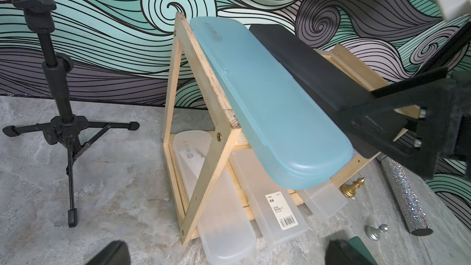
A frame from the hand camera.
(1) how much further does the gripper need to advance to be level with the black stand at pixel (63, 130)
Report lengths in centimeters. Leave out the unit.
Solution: 18.7
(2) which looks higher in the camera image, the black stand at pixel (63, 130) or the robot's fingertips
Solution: the black stand at pixel (63, 130)
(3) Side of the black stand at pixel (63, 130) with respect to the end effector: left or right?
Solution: left
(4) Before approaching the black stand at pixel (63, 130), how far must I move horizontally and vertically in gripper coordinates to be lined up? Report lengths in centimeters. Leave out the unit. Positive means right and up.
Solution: (-21.9, -3.5)
